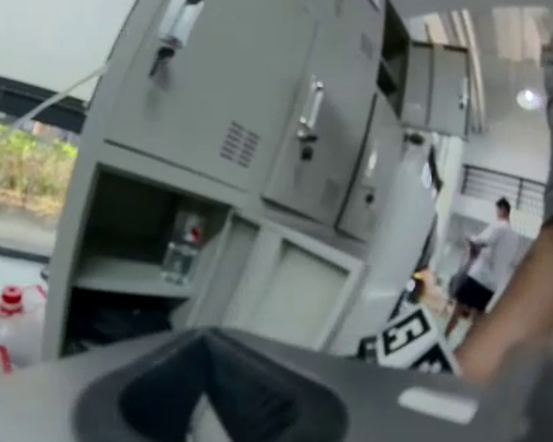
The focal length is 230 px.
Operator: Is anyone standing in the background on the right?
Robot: Yes, someone is.
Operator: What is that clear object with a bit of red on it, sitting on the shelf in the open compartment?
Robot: It is a clear plastic bottle.
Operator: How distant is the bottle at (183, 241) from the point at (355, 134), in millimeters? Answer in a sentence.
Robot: I get 526 millimetres.
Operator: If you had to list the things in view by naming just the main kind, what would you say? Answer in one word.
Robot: Lockers
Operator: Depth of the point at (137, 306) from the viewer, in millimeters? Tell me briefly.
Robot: Approximately 434 millimetres.
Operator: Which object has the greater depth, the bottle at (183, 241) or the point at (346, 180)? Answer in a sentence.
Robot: I think the point at (346, 180).
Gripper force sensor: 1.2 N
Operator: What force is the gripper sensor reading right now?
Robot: 1.2 N
